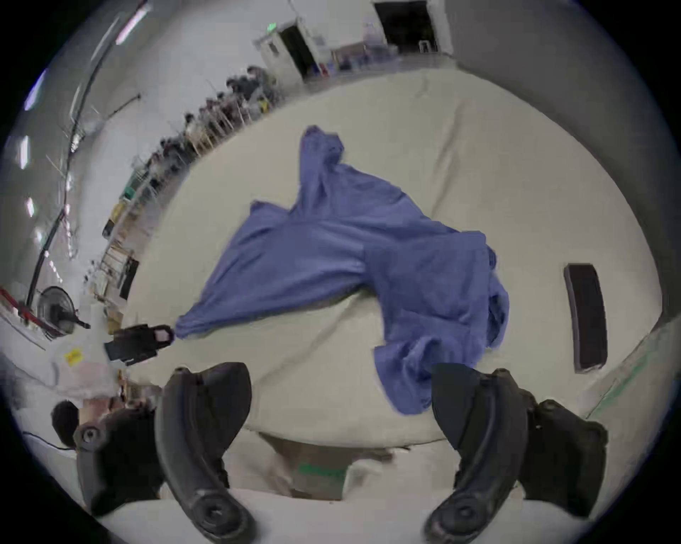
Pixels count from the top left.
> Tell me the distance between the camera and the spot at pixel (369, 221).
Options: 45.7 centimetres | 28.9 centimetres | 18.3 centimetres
28.9 centimetres
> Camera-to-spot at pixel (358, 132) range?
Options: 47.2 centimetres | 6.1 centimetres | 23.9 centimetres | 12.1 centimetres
47.2 centimetres
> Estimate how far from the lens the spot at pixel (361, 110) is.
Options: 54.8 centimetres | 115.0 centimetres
54.8 centimetres
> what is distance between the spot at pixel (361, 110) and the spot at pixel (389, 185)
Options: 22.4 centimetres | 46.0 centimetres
46.0 centimetres
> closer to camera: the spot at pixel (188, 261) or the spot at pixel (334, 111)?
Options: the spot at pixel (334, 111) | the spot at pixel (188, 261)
the spot at pixel (188, 261)
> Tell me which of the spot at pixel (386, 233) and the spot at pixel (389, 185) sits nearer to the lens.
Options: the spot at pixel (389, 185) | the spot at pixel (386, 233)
the spot at pixel (386, 233)
